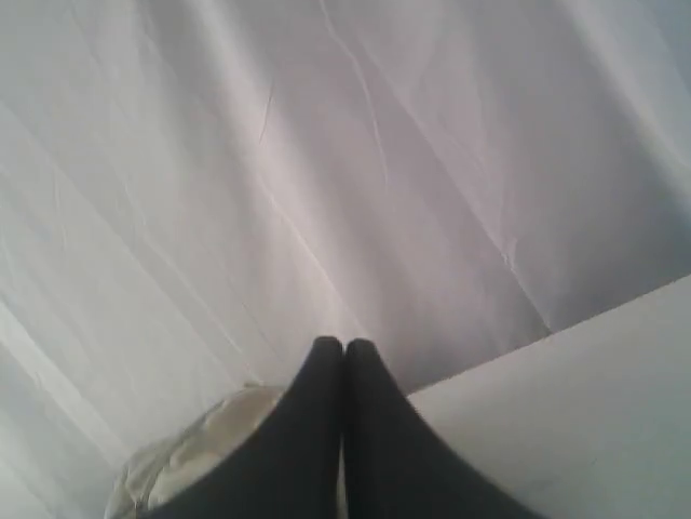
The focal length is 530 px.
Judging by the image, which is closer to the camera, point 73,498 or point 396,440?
point 396,440

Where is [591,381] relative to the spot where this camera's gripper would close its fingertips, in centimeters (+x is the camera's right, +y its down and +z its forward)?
(27.6, 12.9, 47.9)

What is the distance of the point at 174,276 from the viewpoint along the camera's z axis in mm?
898

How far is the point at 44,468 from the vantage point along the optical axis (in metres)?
1.061

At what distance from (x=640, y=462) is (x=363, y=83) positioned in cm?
55.4

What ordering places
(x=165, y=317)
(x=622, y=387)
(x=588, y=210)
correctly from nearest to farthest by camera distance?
1. (x=622, y=387)
2. (x=588, y=210)
3. (x=165, y=317)

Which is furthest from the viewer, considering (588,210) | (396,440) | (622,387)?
(588,210)

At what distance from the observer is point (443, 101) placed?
0.739 metres

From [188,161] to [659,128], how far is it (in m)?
0.671

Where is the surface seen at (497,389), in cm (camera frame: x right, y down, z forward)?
(19.5, 19.6, 68.4)

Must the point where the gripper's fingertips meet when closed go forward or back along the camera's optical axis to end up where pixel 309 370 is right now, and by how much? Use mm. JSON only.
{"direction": "back", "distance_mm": 24}

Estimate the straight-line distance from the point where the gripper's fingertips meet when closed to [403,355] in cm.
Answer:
75.7

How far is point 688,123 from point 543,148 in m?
0.172

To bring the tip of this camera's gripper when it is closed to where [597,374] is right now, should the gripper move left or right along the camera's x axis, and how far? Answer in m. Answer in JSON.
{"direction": "right", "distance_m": 0.284}

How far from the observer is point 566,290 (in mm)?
780

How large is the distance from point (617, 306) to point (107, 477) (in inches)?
37.77

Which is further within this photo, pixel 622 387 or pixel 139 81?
pixel 139 81

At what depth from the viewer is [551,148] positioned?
730mm

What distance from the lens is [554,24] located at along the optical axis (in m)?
0.694

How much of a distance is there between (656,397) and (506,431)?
158 mm

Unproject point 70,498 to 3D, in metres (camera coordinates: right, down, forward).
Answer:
(-0.544, 0.521, 1.067)

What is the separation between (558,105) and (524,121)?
0.155 feet

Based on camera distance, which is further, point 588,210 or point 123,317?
point 123,317

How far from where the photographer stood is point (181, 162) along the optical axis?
84.5cm

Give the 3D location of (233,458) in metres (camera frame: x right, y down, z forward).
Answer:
(-0.014, 0.029, 0.070)

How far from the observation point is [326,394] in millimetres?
90

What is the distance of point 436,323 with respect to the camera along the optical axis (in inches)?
32.69
